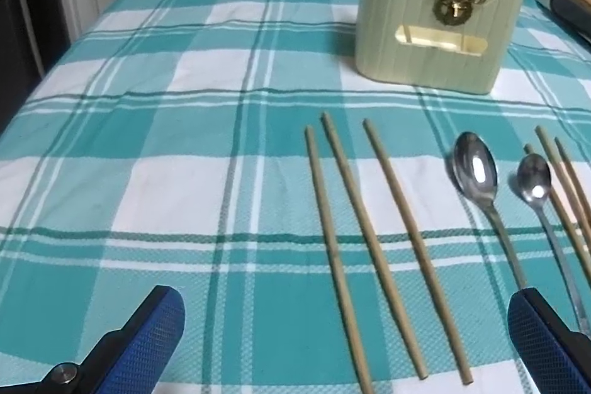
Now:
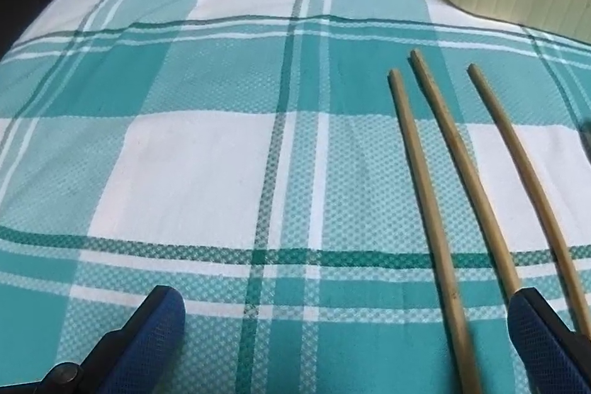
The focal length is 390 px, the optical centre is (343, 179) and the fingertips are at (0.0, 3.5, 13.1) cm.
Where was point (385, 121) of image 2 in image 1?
[300, 160]
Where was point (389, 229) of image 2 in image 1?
[299, 222]
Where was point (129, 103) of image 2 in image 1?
[131, 150]
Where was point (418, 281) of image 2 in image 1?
[315, 250]
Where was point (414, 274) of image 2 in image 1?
[313, 247]
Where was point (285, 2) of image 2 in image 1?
[237, 79]
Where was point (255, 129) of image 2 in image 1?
[217, 167]
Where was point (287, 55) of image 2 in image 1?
[237, 118]
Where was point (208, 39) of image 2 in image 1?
[183, 106]
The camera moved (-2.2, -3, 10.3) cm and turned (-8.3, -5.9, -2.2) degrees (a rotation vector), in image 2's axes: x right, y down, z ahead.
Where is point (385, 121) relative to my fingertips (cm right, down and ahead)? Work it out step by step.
Same point in image 1: (300, 160)
Lens distortion: small
Corrected for the turn = (300, 160) rotated by (8.3, 5.9, 2.2) degrees = (342, 102)
Shift in x = 342 − 385 = -43 px
Pixels from centre = 342 − 343 = -1 px
Depth = (focal length × move right − pixels from centre × move ahead) ÷ shift = (390 × (-2.2) − (-1) × 10.3) ÷ (-43) = (-858 − (-10.3)) ÷ (-43) = -847.7 ÷ (-43) = 19.7 cm
Right of the camera = (x − centre x) × depth ÷ focal length = (385 − 343) × 19.7 ÷ 390 = 2.1 cm
Down from the camera = (y − centre y) × depth ÷ focal length = (121 − 179) × 19.7 ÷ 390 = -2.9 cm
From the fingertips = (right, down, depth) − fingertips = (2.1, -2.9, 19.7) − (0.0, 3.5, 13.1) = (2.1, -6.4, 6.6) cm
Is that point where the fingertips would close? no
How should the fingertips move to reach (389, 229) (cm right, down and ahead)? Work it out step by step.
Same point in image 1: (299, 222)
Lens distortion: small
Corrected for the turn = (299, 222) rotated by (8.3, 5.9, 2.2) degrees = (339, 164)
Shift in y = 164 − 229 = -65 px
Pixels from centre = 164 − 179 = -15 px
Depth = (focal length × move down − pixels from centre × move ahead) ÷ shift = (390 × (-3) − (-15) × 10.3) ÷ (-65) = (-1170 − (-154.5)) ÷ (-65) = -1015.5 ÷ (-65) = 15.6 cm
Right of the camera = (x − centre x) × depth ÷ focal length = (389 − 343) × 15.6 ÷ 390 = 1.8 cm
Down from the camera = (y − centre y) × depth ÷ focal length = (229 − 179) × 15.6 ÷ 390 = 2.0 cm
From the fingertips = (right, down, depth) − fingertips = (1.8, 2.0, 15.6) − (0.0, 3.5, 13.1) = (1.8, -1.5, 2.5) cm
Is that point where the fingertips would close? no
